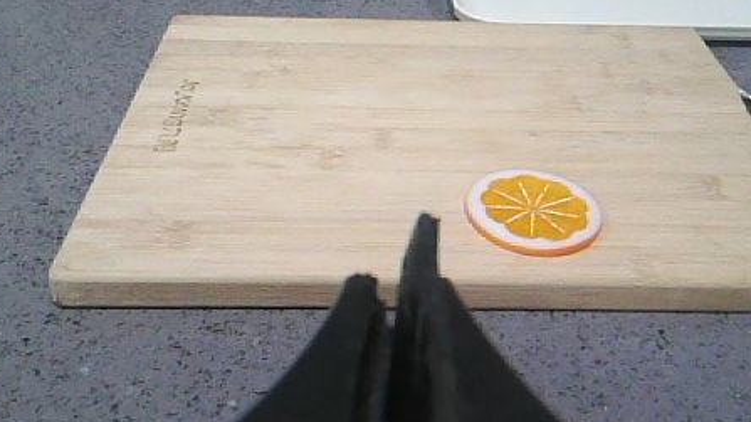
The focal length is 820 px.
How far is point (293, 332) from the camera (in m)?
0.317
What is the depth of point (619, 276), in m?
0.326
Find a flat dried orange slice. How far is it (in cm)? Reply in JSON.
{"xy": [535, 211], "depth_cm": 35.2}
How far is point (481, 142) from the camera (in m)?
0.403
